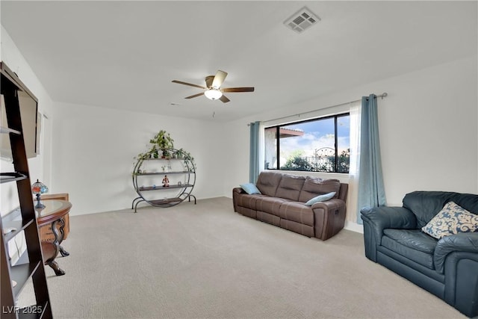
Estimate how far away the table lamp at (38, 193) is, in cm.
247.1
